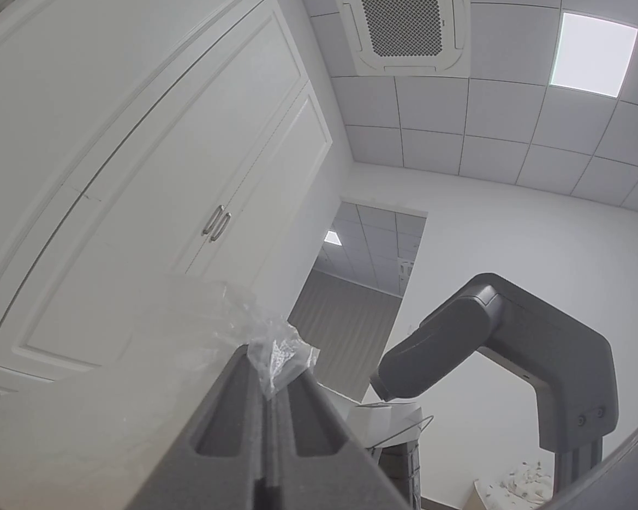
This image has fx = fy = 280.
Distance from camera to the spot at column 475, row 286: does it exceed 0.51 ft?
Yes

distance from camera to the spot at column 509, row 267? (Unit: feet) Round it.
8 ft

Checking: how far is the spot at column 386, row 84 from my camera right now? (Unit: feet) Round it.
7 ft

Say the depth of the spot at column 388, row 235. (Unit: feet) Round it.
15 ft

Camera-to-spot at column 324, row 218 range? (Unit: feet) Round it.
10 ft

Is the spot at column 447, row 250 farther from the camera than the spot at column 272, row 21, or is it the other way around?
The spot at column 447, row 250

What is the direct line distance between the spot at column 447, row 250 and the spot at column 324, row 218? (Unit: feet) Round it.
4 ft

